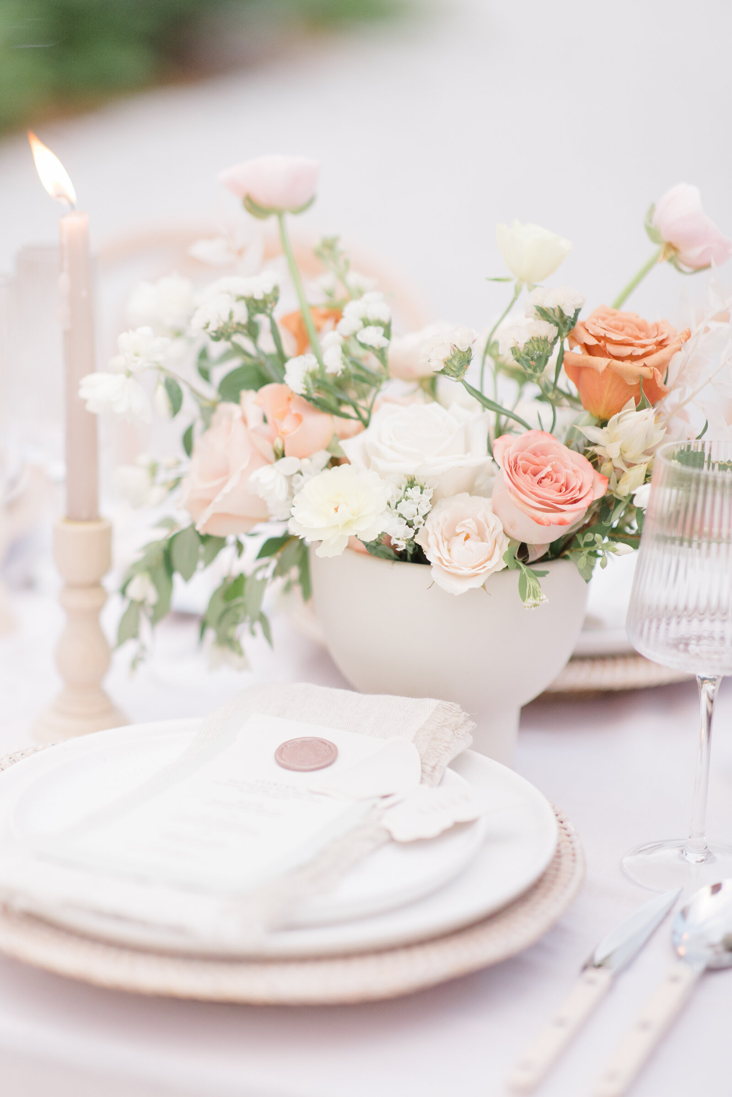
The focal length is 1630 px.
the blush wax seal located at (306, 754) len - 2.8 centimetres
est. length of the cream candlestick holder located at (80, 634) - 11.5 centimetres
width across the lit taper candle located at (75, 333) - 1.4 centimetres
